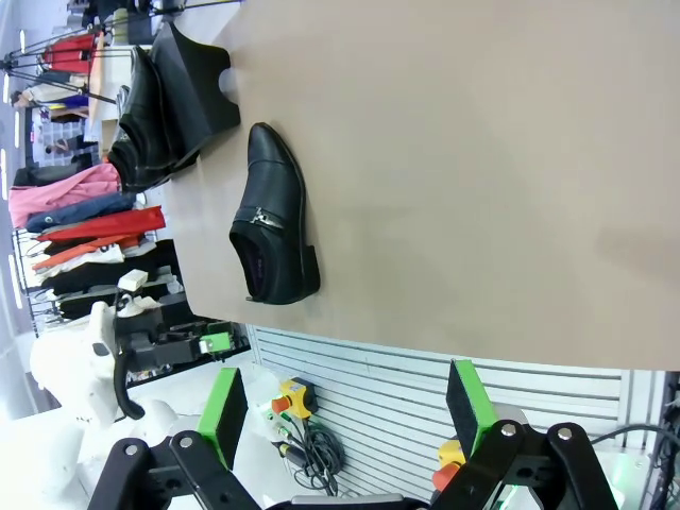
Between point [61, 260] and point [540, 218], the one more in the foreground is point [540, 218].
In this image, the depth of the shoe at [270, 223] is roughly 514mm.
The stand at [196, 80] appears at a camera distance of 585mm.
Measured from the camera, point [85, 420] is 473mm away.
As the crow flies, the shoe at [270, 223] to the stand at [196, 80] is 313mm.
